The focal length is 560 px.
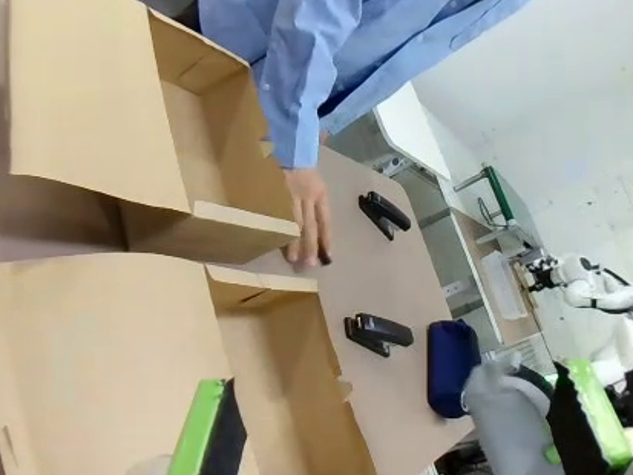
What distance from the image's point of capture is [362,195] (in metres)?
1.058

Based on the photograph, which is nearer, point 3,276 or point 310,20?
point 3,276

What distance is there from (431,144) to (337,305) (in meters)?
1.294

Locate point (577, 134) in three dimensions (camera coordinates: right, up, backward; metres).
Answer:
(1.763, 0.713, -3.458)

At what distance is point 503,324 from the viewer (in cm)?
195.8

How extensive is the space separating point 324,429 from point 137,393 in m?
0.288

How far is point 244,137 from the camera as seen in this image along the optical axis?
2.197 feet

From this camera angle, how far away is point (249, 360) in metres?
0.584

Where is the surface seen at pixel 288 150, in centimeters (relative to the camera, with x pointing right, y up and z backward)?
(-3.2, 9.9, -63.3)

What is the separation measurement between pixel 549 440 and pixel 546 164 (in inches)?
130.84

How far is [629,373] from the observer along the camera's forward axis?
0.527 metres

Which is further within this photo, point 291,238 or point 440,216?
point 440,216

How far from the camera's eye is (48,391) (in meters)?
0.301

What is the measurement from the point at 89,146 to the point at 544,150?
3.653m

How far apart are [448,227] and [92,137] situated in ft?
5.954

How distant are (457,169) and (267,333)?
1928mm

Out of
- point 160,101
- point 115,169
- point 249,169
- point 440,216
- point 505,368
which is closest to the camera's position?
point 115,169

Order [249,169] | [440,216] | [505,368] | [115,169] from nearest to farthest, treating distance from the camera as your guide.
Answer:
[115,169]
[505,368]
[249,169]
[440,216]

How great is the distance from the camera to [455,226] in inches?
80.06

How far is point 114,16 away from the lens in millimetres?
463

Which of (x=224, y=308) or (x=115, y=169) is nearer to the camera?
(x=115, y=169)

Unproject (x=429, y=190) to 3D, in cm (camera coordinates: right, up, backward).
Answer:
(44.6, 18.6, -216.1)

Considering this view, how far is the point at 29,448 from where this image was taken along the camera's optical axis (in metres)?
0.274
